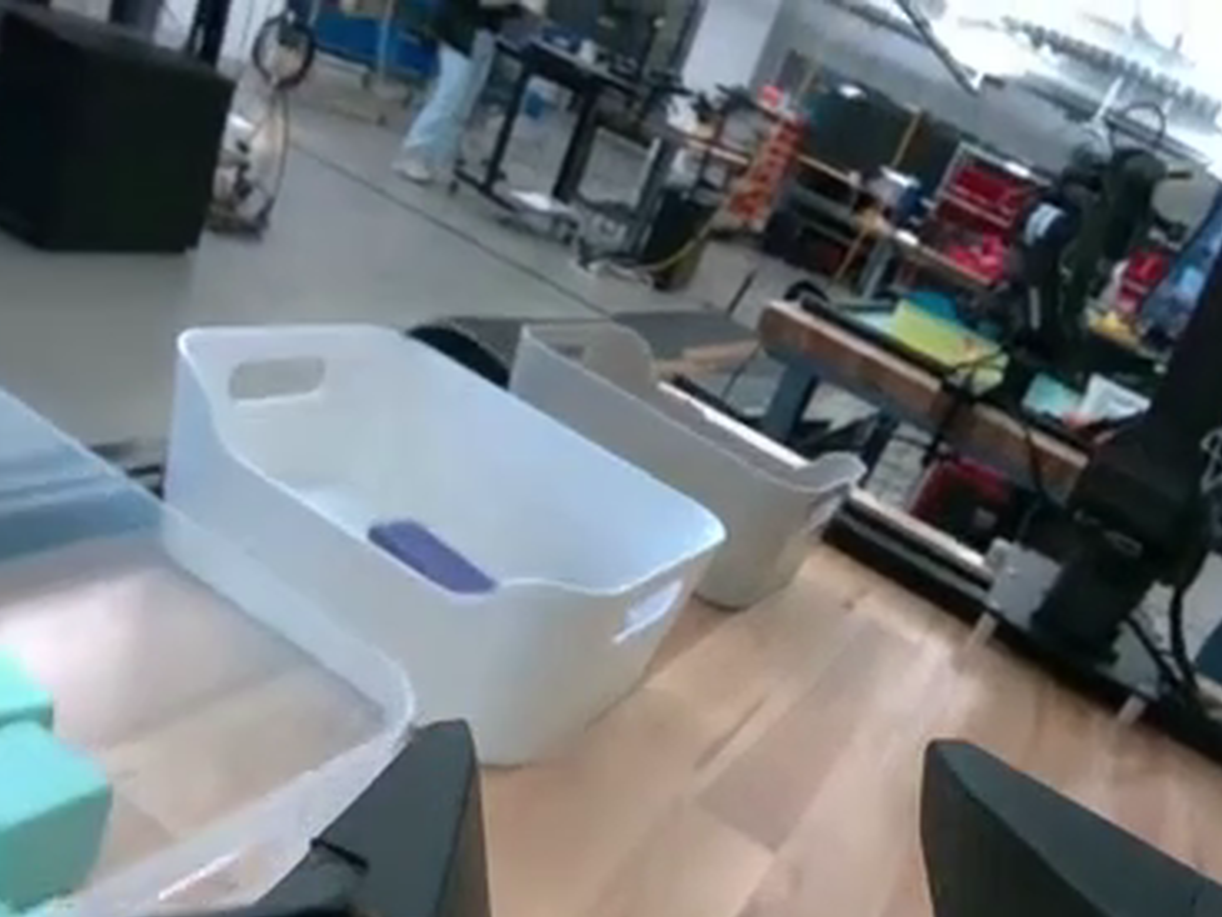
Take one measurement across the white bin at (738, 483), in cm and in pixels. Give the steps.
Real span ≈ 19.0 cm
Edge pixels: (511, 376), (810, 544)
Span in pixels = √((810 − 511)² + (544 − 376)²) = 343 px
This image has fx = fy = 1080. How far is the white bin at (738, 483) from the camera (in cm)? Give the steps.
Distance = focal length × real span ÷ span in pixels = 1080 × 19.0 ÷ 343 = 59.8 cm
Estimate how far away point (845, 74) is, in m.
4.034
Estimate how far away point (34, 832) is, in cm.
24.0
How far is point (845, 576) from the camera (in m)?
0.725
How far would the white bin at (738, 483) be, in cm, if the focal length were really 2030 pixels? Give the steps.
Distance = focal length × real span ÷ span in pixels = 2030 × 19.0 ÷ 343 = 112.4 cm
